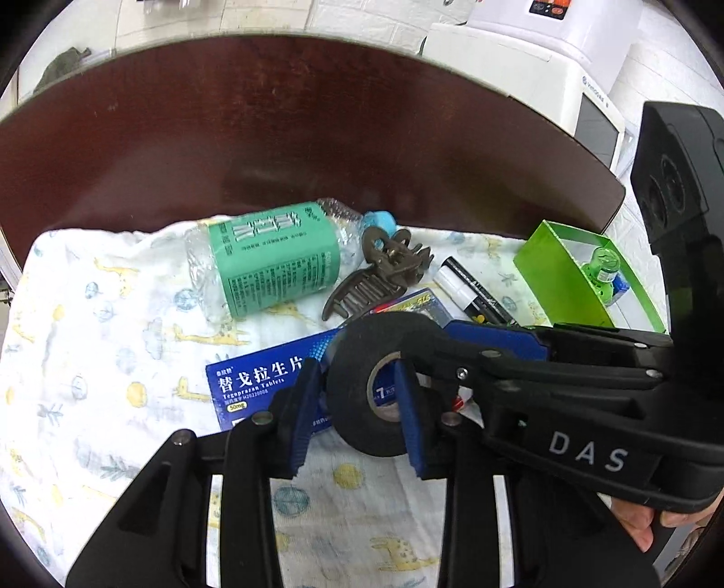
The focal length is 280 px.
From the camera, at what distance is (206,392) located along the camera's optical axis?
0.138 meters

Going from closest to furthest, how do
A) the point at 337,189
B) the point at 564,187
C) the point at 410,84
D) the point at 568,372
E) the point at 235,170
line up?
the point at 568,372 → the point at 410,84 → the point at 235,170 → the point at 337,189 → the point at 564,187

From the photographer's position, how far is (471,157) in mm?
199

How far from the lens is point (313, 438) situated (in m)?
0.141

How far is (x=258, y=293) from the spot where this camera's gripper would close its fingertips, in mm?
75

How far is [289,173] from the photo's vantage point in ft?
0.583

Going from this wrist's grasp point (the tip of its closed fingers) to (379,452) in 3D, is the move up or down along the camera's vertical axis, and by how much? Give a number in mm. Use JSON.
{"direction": "down", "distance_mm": 41}

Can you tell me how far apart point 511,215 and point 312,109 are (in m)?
0.234

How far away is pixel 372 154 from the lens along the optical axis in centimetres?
18.2

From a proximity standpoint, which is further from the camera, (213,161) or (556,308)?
(556,308)

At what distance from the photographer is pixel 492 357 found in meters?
0.080

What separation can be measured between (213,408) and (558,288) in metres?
0.324

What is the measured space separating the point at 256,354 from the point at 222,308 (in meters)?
0.035

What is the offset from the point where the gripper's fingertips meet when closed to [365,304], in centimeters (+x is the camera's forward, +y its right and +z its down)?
(6.1, 0.2, -2.9)

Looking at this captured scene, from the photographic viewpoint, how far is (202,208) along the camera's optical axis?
17.6 cm

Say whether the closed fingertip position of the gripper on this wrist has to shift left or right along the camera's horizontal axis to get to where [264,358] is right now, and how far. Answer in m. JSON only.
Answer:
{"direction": "left", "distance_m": 0.055}

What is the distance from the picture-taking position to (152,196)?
0.151 m

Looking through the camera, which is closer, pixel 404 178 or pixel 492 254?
pixel 404 178

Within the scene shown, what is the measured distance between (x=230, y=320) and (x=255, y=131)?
124 mm

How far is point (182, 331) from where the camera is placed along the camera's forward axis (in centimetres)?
15.6

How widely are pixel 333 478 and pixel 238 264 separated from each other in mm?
129

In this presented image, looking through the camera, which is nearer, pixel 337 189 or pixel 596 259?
pixel 337 189

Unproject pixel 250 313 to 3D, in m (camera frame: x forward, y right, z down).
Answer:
(0.177, -0.077, 0.012)

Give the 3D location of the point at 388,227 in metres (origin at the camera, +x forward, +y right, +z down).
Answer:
(0.203, 0.019, -0.052)

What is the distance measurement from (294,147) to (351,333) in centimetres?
12.9

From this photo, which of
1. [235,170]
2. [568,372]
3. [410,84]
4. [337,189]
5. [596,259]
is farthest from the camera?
[596,259]

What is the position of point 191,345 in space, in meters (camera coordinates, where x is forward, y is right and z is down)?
(0.152, -0.111, 0.032)
